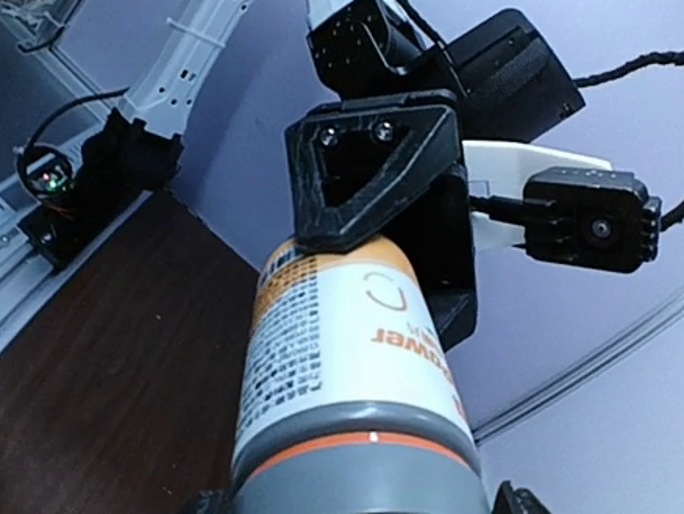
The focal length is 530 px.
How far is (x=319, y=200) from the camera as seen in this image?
0.520 ft

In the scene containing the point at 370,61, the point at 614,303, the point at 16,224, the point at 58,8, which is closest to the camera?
the point at 370,61

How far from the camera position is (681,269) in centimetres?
76.9

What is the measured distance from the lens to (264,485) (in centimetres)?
8.5

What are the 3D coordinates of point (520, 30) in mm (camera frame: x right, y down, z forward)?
(96, -121, 255)

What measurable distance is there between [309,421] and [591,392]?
2.940 feet

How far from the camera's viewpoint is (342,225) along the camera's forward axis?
14.6cm

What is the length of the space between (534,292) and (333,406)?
790mm

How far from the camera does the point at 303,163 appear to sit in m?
0.180

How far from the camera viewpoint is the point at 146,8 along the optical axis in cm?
64.8

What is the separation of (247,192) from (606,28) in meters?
0.560

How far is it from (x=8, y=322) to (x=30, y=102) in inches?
12.96

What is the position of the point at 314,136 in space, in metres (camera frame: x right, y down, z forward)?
(-0.010, -0.044, 0.190)

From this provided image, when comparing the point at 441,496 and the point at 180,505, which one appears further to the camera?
the point at 180,505

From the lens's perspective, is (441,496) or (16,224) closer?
(441,496)

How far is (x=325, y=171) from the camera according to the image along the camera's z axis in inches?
7.42

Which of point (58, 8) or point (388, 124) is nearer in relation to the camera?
point (388, 124)

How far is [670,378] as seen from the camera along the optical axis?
72.6 cm

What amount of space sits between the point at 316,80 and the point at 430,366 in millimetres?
628

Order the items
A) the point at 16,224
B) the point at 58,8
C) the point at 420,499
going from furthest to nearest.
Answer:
1. the point at 58,8
2. the point at 16,224
3. the point at 420,499

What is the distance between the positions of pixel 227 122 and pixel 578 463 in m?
0.756

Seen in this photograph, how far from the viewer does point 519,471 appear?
840mm

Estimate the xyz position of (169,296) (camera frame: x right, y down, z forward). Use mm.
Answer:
(-203, 47, 601)
